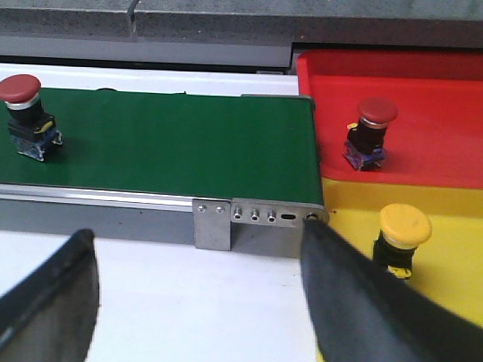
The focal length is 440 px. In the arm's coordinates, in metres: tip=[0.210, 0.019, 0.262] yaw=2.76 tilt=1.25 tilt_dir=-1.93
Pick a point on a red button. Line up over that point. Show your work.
Red button: pixel (16, 89)
Spot straight below the gripper: below the image
Error right in the image ~ -0.165 m
Error up in the image ~ 0.253 m
Image right, in the arm's axes = (cos(yaw), sin(yaw)) = (cos(2.76), sin(2.76)) = (-0.928, 0.372)
Image up, in the arm's axes = (-sin(yaw), cos(yaw)) = (-0.372, -0.928)
Move = error right * image right + error up * image up = -0.165 * (-0.928, 0.372) + 0.253 * (-0.372, -0.928) = (0.059, -0.296) m
Goal = tip + move = (0.210, 0.019) + (0.059, -0.296) = (0.269, -0.277) m
Length of the move = sqrt(0.059**2 + (-0.296)**2) = 0.302 m
Lined up to begin with (within 0.02 m)? 0.302 >= 0.02, so no
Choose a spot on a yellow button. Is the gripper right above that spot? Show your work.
Yellow button: pixel (406, 228)
Spot straight below the gripper: below the image
Error right in the image ~ 0.143 m
Error up in the image ~ 0.147 m
Image right, in the arm's axes = (cos(yaw), sin(yaw)) = (cos(2.76), sin(2.76)) = (-0.928, 0.372)
Image up, in the arm's axes = (-sin(yaw), cos(yaw)) = (-0.372, -0.928)
Move = error right * image right + error up * image up = 0.143 * (-0.928, 0.372) + 0.147 * (-0.372, -0.928) = (-0.187, -0.083) m
Goal = tip + move = (0.210, 0.019) + (-0.187, -0.083) = (0.023, -0.064) m
Length of the move = sqrt((-0.187)**2 + (-0.083)**2) = 0.205 m
Lined up (within 0.02 m)? 0.205 >= 0.02, so no
